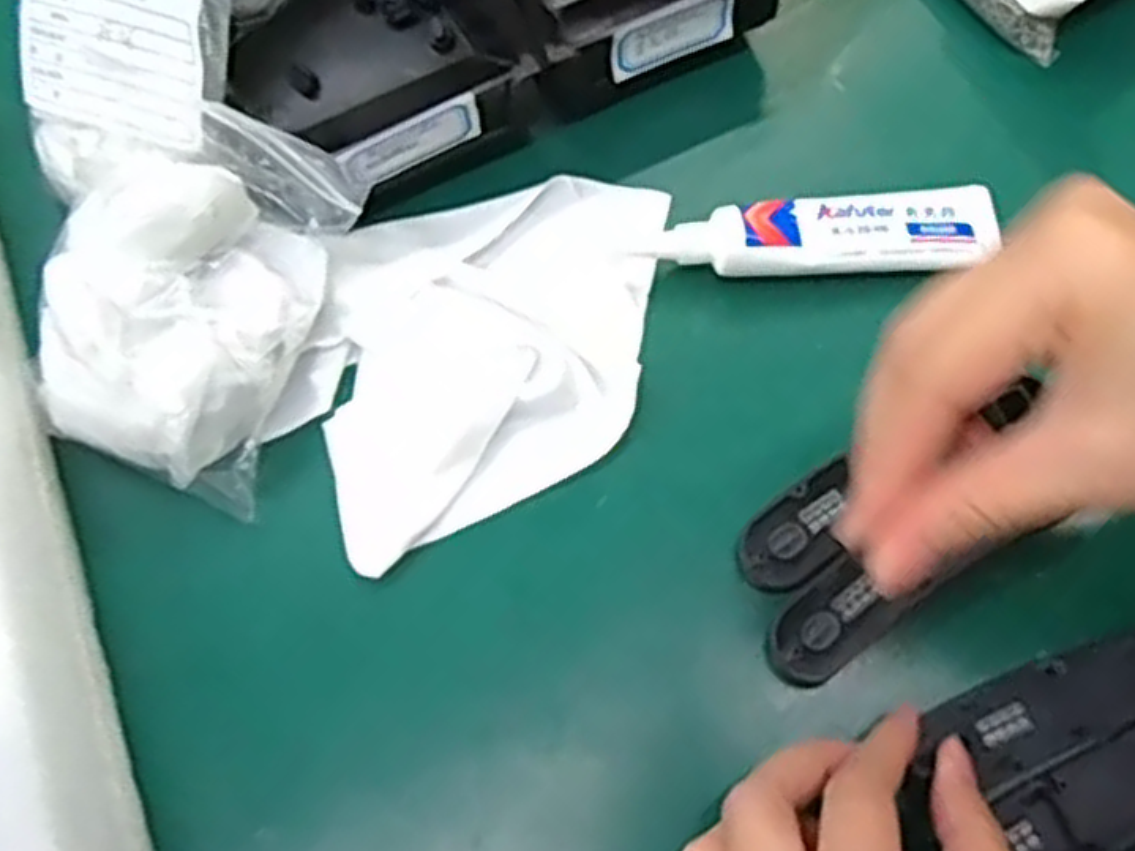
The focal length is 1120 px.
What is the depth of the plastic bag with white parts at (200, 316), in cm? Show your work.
Edges: (221, 167), (122, 462)
Real span ~ 10.1 cm
Span in pixels = sqrt((221 - 122)**2 + (462 - 167)**2) = 311 px
Distance = focal length * real span / span in pixels = 1120 * 10.1 / 311 = 36.4 cm
